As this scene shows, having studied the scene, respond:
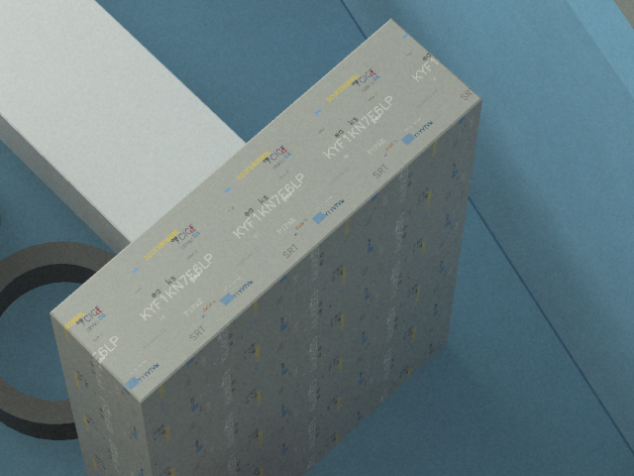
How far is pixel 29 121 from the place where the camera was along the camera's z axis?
4.310 feet

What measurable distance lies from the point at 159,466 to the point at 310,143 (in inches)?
6.14

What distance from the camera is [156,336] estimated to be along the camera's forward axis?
1.010 metres

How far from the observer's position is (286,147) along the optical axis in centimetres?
104.6

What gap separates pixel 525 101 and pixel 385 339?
0.192 m

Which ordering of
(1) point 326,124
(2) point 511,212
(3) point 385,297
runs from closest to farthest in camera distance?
(1) point 326,124
(3) point 385,297
(2) point 511,212

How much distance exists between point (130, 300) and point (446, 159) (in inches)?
6.19

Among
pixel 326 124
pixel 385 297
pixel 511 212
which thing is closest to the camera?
pixel 326 124

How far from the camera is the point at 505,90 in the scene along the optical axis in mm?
1358

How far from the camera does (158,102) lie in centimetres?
131.9

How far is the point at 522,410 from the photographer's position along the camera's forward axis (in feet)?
4.235

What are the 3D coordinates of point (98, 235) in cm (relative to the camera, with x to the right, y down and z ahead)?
(-11.6, -0.1, 132.8)

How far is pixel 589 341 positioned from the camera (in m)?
1.429

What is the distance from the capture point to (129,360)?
3.299 ft

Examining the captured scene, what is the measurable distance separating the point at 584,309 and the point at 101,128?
11.75 inches

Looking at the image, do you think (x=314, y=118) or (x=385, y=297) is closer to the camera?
(x=314, y=118)

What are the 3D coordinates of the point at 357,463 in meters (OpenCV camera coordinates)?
(0.021, 0.115, 1.278)

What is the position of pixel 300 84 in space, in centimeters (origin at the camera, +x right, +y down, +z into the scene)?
(-0.9, -8.4, 136.9)

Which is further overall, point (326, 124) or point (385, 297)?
point (385, 297)

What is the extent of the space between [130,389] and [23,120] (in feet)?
1.135

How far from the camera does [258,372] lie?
1089mm

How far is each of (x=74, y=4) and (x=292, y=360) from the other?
31.4 cm
